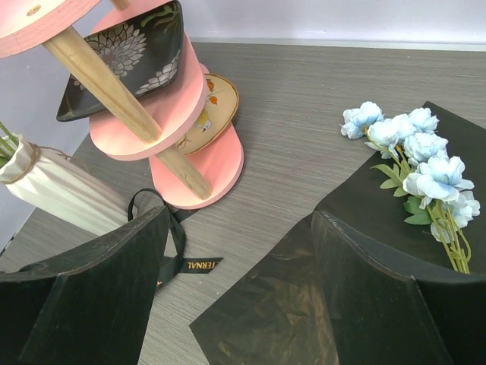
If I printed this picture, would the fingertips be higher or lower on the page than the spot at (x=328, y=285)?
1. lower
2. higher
2.
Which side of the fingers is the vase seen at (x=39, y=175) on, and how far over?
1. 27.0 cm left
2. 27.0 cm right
1.
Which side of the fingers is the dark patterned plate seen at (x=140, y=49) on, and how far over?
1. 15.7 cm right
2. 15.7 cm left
2.
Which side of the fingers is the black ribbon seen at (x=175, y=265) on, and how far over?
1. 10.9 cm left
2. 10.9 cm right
1.
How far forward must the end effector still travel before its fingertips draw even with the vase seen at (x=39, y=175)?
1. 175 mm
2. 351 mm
1.
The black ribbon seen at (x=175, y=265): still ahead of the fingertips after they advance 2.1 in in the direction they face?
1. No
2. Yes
2.
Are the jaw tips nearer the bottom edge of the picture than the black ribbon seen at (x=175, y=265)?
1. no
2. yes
1.
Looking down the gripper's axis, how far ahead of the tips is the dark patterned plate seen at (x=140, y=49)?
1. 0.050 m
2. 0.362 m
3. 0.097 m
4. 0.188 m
2.
